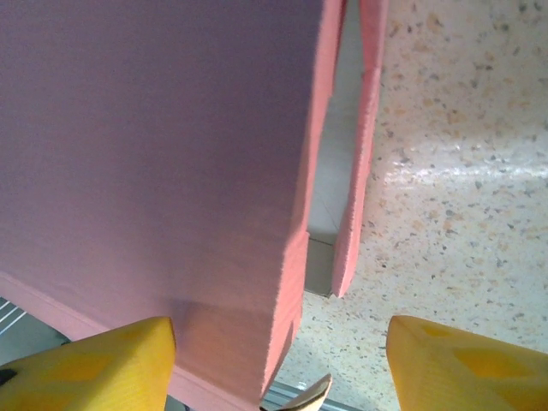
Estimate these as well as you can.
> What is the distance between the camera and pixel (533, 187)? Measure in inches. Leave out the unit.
4.3
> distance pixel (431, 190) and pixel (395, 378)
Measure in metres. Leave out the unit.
0.070
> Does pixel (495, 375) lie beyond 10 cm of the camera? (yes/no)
No.
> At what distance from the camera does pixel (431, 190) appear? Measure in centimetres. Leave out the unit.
12.7
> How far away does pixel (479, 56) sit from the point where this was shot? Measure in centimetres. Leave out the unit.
9.5
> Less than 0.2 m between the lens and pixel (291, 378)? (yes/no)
No.
